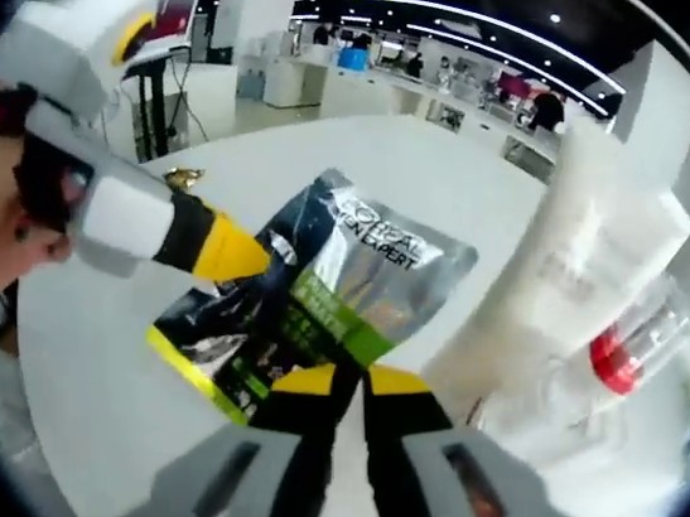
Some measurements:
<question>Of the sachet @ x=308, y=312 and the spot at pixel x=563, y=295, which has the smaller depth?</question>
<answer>The spot at pixel x=563, y=295 is closer.</answer>
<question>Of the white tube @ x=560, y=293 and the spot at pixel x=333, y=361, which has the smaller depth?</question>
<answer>The white tube @ x=560, y=293 is closer.</answer>
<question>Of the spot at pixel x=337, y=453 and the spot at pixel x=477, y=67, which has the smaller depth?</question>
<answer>The spot at pixel x=337, y=453 is closer.</answer>
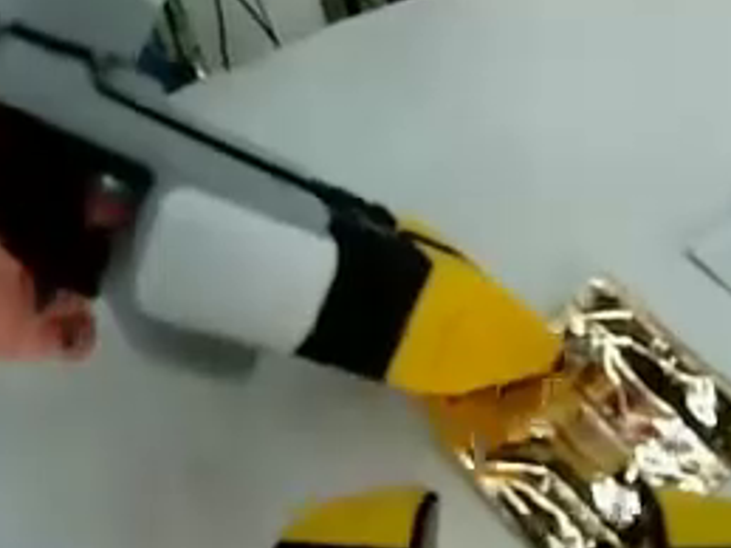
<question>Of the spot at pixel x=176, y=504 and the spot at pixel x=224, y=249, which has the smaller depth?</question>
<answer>The spot at pixel x=224, y=249 is closer.</answer>
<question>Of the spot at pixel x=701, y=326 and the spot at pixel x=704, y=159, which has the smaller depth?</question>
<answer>The spot at pixel x=701, y=326 is closer.</answer>
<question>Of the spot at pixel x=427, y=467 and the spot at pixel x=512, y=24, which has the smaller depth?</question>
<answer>The spot at pixel x=427, y=467 is closer.</answer>
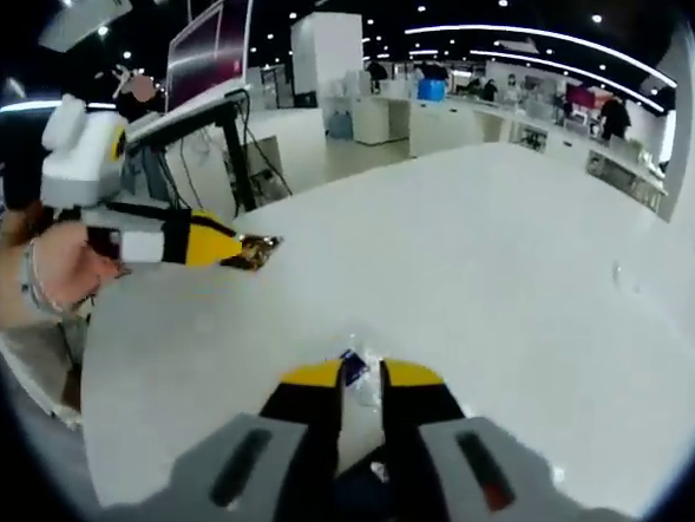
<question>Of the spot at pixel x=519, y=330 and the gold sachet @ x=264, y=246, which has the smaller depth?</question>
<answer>The spot at pixel x=519, y=330 is closer.</answer>
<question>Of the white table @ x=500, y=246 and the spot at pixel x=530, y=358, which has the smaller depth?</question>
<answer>The spot at pixel x=530, y=358 is closer.</answer>
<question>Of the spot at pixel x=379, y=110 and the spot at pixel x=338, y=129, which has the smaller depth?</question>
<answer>The spot at pixel x=379, y=110 is closer.</answer>
